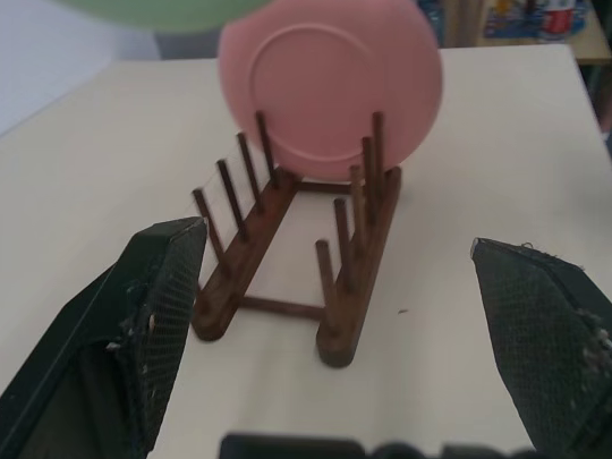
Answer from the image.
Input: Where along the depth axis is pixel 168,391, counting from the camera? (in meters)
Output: The camera is 0.079 meters from pixel 168,391.
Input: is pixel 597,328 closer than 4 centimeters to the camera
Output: no
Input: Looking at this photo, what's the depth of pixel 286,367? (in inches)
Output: Its depth is about 10.9 inches.
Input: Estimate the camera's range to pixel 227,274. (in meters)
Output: Roughly 0.326 meters from the viewpoint.
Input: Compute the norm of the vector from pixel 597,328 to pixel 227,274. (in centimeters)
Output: roughly 28.0 centimeters
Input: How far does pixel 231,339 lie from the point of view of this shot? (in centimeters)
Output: Maybe 30.2 centimeters.
